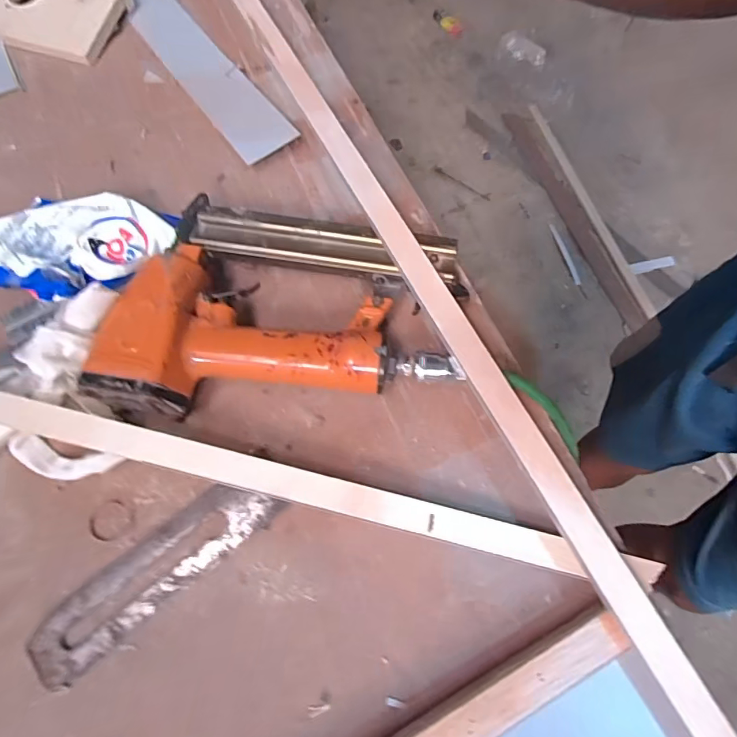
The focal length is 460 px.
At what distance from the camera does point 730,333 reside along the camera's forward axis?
0.429 metres

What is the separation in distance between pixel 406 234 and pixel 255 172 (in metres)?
0.171

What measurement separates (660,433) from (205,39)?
0.684 meters

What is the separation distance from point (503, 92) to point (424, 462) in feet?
6.001

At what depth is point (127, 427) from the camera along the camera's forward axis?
0.299 m

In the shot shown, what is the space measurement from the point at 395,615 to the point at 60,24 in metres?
0.633

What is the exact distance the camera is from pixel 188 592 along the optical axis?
0.956 feet

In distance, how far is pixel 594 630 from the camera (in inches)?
10.43

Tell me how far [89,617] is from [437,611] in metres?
0.218

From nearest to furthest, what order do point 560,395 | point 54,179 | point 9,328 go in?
1. point 9,328
2. point 54,179
3. point 560,395

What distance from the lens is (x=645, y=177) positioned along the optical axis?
143.1cm

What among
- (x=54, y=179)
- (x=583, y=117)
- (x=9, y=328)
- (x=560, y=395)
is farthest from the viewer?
(x=583, y=117)

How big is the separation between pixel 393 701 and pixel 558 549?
0.134 meters

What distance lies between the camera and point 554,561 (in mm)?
283

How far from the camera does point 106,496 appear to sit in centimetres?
31.3

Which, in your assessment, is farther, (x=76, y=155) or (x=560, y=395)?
(x=560, y=395)

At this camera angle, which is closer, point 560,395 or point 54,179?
point 54,179

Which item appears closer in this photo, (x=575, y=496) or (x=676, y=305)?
(x=575, y=496)

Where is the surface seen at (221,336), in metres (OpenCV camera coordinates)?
(-0.102, -0.022, 0.317)

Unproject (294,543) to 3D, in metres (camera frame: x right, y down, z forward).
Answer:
(-0.048, 0.115, 0.301)

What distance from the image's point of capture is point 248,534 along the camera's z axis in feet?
0.988

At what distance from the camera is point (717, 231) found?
1328mm

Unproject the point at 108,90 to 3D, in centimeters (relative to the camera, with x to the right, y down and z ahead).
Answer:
(-25.7, -27.5, 45.1)
